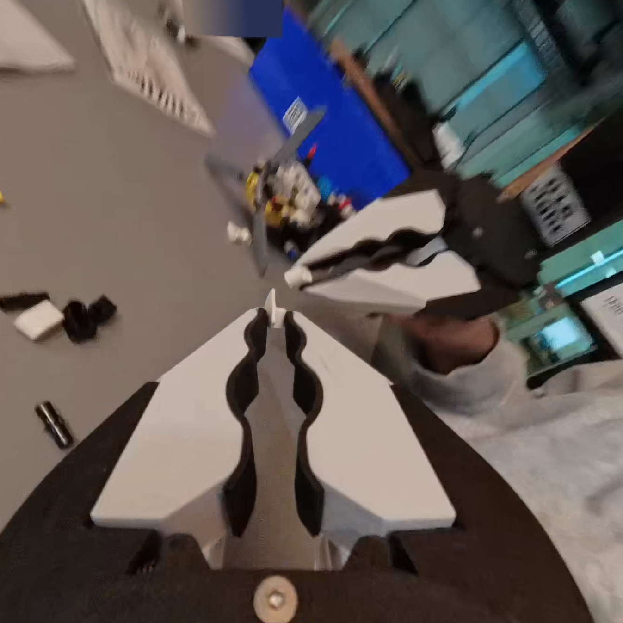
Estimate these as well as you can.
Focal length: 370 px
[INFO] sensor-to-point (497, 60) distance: 560.0 cm
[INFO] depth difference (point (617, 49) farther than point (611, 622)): 419.1 cm
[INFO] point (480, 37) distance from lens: 559.1 cm
